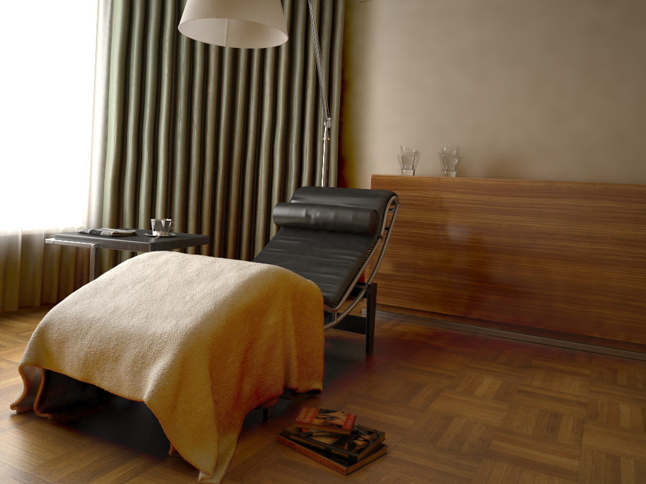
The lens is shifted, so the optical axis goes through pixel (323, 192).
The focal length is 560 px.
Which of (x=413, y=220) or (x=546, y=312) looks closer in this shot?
(x=546, y=312)

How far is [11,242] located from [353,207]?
1.85 meters

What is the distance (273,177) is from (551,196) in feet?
5.81

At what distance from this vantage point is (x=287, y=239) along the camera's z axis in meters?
2.91

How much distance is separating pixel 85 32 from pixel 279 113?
1.29 m

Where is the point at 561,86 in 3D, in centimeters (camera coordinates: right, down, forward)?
(147, -65, 344)

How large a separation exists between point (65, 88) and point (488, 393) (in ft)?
9.03

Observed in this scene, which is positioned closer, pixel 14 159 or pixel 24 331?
pixel 24 331

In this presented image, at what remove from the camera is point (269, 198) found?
388 centimetres

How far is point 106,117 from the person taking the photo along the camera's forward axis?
3.52 meters

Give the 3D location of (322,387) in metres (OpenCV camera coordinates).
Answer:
(0.00, 0.75, 2.12)

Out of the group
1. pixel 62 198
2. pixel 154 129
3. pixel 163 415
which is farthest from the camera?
pixel 154 129

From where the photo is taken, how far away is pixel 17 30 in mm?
2975

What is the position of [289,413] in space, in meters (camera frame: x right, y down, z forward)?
(-0.12, 0.78, 1.95)

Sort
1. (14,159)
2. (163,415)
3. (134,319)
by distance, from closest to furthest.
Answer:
1. (163,415)
2. (134,319)
3. (14,159)

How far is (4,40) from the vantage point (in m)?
2.92

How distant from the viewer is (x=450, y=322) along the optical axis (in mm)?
3307

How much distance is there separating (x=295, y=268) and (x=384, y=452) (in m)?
1.13

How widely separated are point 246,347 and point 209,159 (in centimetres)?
206

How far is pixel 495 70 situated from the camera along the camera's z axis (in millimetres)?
3620

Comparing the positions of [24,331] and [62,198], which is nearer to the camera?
[24,331]

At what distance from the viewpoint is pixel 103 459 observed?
1.56 m

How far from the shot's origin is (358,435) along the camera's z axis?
5.60 ft
